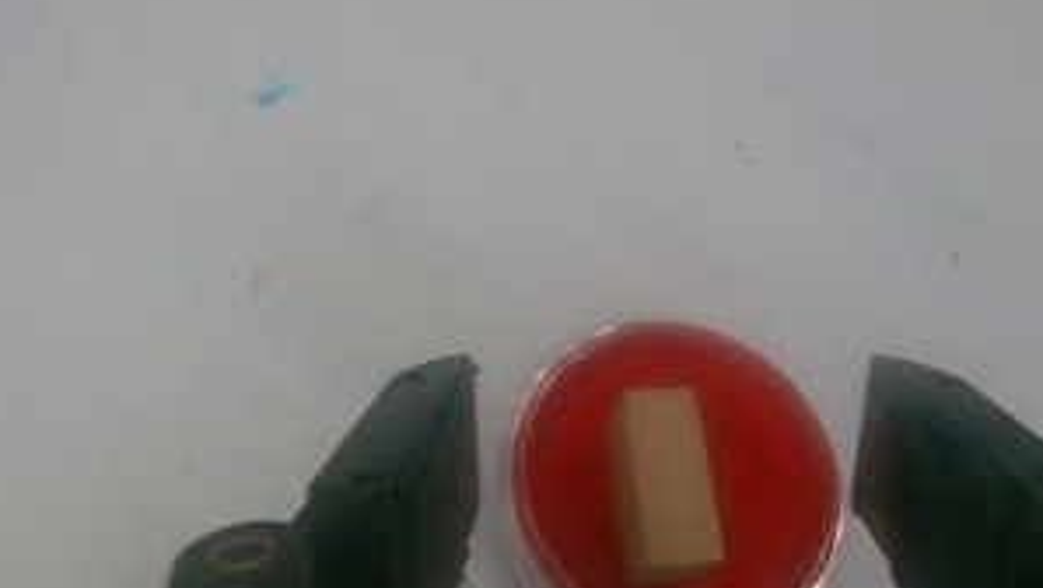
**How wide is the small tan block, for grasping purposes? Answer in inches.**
0.8

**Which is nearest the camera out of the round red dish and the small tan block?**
small tan block

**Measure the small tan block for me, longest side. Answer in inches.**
1.5

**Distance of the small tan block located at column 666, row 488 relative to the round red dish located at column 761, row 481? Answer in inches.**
1.5

